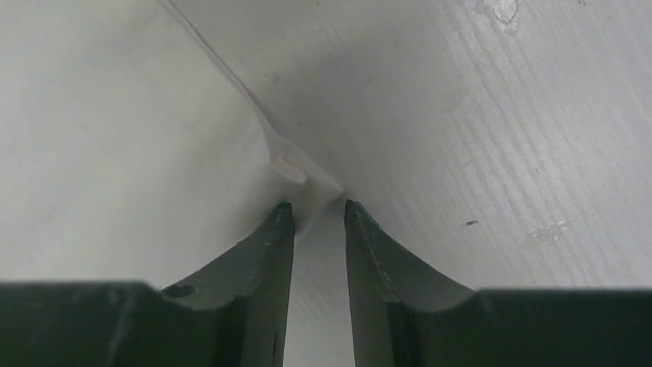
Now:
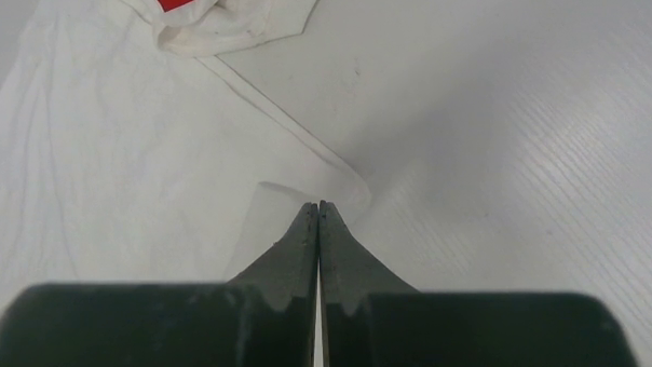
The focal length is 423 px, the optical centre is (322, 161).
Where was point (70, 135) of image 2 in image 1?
out of view
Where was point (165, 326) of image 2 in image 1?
on the gripper
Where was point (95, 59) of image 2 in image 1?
out of view
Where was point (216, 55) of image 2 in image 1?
out of view
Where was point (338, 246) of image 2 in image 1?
on the gripper
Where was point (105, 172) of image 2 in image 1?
out of view
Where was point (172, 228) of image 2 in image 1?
out of view
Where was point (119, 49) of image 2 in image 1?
out of view
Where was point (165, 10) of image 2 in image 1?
out of view
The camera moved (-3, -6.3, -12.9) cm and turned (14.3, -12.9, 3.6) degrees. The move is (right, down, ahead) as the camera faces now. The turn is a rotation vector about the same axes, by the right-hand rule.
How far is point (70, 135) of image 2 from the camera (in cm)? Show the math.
In image 1: out of view, so can't triangulate
Depth by eye ≈ 37.8 cm
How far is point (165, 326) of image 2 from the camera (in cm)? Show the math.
In image 1: it moves with the camera, so can't triangulate
Depth by eye ≈ 3.1 cm
